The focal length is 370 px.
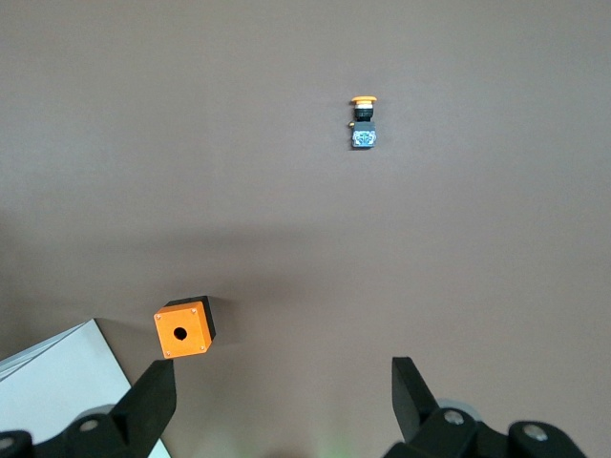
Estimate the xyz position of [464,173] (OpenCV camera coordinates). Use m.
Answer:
(0.260, -0.095, 0.610)

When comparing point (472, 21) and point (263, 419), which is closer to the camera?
point (472, 21)

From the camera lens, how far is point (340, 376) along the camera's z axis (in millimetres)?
672

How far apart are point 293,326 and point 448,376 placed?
0.973ft

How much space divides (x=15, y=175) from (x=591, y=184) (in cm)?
96.8

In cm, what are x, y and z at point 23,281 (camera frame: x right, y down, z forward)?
(-50.6, 9.0, 65.1)

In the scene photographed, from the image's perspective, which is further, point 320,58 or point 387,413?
point 387,413

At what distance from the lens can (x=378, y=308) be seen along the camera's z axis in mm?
649

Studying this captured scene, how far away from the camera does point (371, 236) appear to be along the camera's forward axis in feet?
2.064

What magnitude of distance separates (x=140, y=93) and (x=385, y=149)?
40.9 cm

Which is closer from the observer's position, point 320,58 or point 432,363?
point 320,58

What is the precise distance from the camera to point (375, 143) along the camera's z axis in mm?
604

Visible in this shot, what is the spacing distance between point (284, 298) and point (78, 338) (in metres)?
0.342

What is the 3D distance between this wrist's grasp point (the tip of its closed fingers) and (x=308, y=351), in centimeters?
52.5

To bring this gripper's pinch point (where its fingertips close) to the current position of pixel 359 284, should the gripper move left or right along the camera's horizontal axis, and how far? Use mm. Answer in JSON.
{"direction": "right", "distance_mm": 101}

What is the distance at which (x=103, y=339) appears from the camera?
0.660 metres

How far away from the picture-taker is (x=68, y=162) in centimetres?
61.7

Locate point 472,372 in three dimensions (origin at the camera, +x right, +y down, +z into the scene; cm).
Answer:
(29.9, 25.8, 66.6)

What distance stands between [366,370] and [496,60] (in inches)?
22.28

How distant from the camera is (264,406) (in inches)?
26.92

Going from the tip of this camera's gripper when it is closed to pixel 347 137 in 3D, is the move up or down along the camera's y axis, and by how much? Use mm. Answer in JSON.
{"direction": "up", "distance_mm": 211}

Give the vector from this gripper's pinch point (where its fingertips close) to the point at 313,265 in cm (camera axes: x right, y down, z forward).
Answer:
(2.1, 0.1, 47.5)

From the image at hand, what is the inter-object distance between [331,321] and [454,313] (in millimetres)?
217

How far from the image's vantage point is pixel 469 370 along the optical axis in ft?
2.184

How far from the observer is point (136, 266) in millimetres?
644
